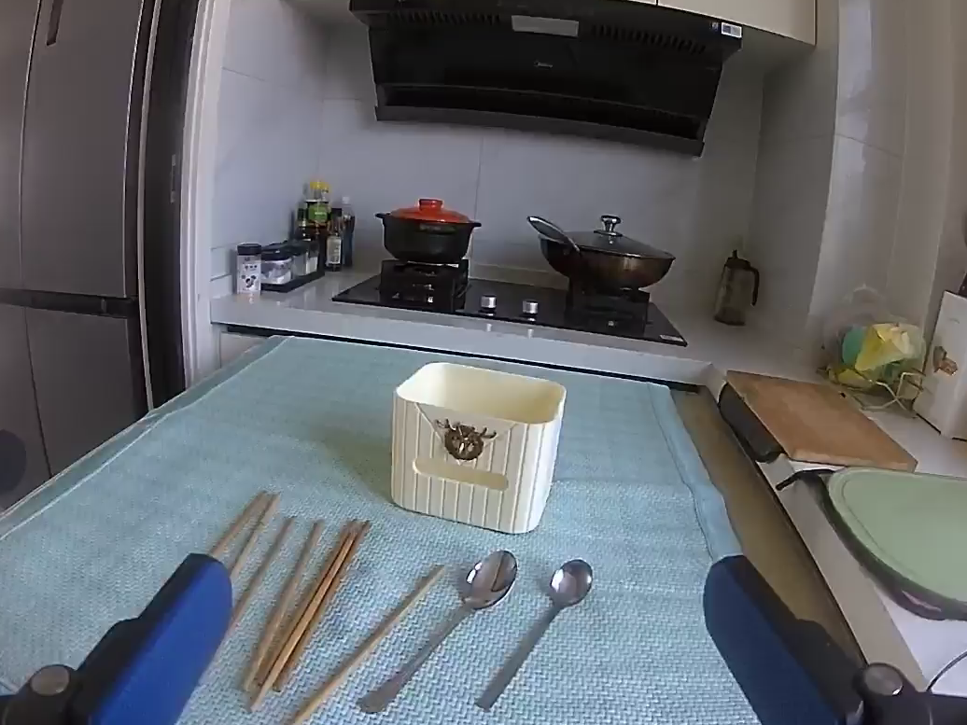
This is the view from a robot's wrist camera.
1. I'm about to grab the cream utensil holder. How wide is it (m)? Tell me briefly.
Somewhere near 0.16 m.
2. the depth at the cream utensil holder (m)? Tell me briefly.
About 0.54 m.
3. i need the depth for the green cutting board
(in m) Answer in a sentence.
It's roughly 0.44 m from the lens.
